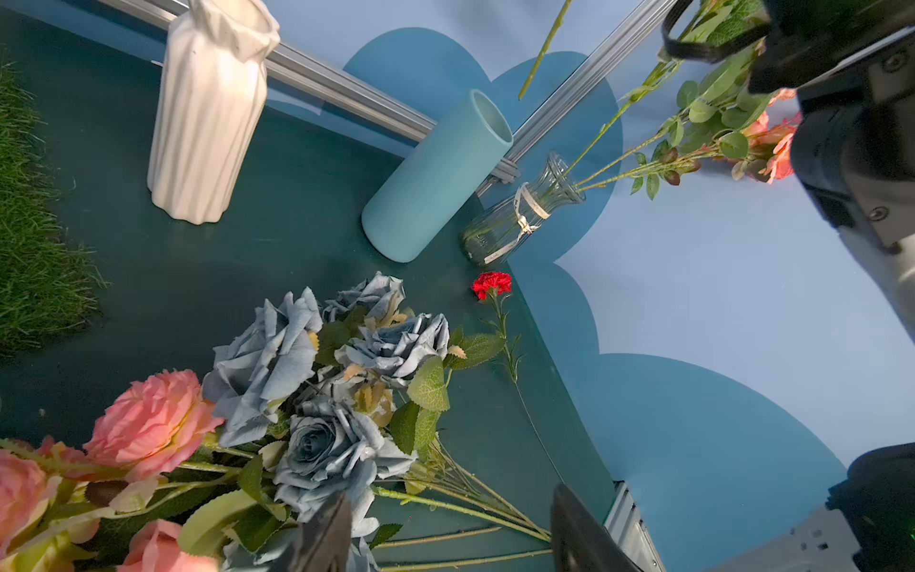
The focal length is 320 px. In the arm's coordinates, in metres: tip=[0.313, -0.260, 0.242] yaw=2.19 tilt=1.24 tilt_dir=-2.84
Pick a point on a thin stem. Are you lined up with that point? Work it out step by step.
Thin stem: pixel (481, 531)
Spot straight below the gripper: (273, 528)
Error right in the image ≈ 0.251 m
Error up in the image ≈ 0.014 m
Image right, in the arm's axes = (cos(yaw), sin(yaw)) = (cos(2.19), sin(2.19)) = (-0.580, 0.814)
Image up, in the arm's axes = (-sin(yaw), cos(yaw)) = (-0.814, -0.580)
Move = error right × image right + error up × image up = 0.251 × (-0.580, 0.814) + 0.014 × (-0.814, -0.580) = (-0.157, 0.196) m
Goal = tip + move = (0.313, -0.260) + (-0.157, 0.196) = (0.156, -0.064) m
Length of the move = √((-0.157)² + 0.196²) = 0.251 m
Lined up (within 0.02 m)? 0.251 ≥ 0.02, so no
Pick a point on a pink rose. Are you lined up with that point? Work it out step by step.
Pink rose: pixel (150, 430)
Spot straight below the gripper: (273, 528)
Error right in the image ≈ -0.075 m
Error up in the image ≈ 0.039 m
Image right, in the arm's axes = (cos(yaw), sin(yaw)) = (cos(2.19), sin(2.19)) = (-0.580, 0.814)
Image up, in the arm's axes = (-sin(yaw), cos(yaw)) = (-0.814, -0.580)
Move = error right × image right + error up × image up = -0.075 × (-0.580, 0.814) + 0.039 × (-0.814, -0.580) = (0.012, -0.084) m
Goal = tip + move = (0.313, -0.260) + (0.012, -0.084) = (0.325, -0.344) m
Length of the move = √(0.012² + (-0.084)²) = 0.085 m
Lined up (within 0.02 m)? 0.085 ≥ 0.02, so no
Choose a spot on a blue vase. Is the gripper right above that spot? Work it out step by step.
Blue vase: pixel (452, 159)
Spot straight below the gripper: (273, 528)
Error right in the image ≈ 0.056 m
Error up in the image ≈ 0.314 m
Image right, in the arm's axes = (cos(yaw), sin(yaw)) = (cos(2.19), sin(2.19)) = (-0.580, 0.814)
Image up, in the arm's axes = (-sin(yaw), cos(yaw)) = (-0.814, -0.580)
Move = error right × image right + error up × image up = 0.056 × (-0.580, 0.814) + 0.314 × (-0.814, -0.580) = (-0.288, -0.137) m
Goal = tip + move = (0.313, -0.260) + (-0.288, -0.137) = (0.025, -0.397) m
Length of the move = √((-0.288)² + (-0.137)²) = 0.319 m
Lined up (within 0.02 m)? 0.319 ≥ 0.02, so no
